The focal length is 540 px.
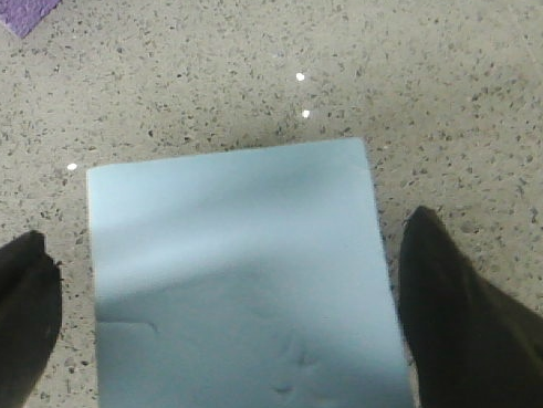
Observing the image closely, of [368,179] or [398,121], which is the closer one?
[368,179]

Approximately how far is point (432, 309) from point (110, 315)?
0.059m

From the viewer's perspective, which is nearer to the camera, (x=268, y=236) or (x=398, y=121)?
(x=268, y=236)

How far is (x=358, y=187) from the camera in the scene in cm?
11.2

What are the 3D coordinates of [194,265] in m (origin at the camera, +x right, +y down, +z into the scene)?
(-0.015, 0.012, 0.107)

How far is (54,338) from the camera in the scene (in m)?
0.101

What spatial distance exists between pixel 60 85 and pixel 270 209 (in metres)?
0.166

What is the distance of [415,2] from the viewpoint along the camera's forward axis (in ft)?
0.815

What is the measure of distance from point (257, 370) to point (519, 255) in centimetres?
16.4

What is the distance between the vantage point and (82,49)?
0.239 meters

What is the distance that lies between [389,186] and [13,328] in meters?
0.176

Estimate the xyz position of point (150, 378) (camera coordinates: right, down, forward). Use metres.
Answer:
(-0.022, 0.032, 0.103)

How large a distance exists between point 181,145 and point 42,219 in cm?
6.6

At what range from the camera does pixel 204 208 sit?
109 mm

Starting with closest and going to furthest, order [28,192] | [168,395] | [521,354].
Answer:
[521,354] < [168,395] < [28,192]

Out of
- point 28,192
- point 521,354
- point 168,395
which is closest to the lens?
point 521,354

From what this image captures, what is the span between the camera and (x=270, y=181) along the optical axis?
0.364ft

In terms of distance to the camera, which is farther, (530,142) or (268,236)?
(530,142)

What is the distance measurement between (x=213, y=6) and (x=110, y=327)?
0.182 metres

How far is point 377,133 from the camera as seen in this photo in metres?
0.237

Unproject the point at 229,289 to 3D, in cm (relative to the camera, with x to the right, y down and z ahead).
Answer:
(-0.8, 1.6, 10.6)

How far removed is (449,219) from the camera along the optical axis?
23.2cm

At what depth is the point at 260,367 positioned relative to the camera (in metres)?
0.104
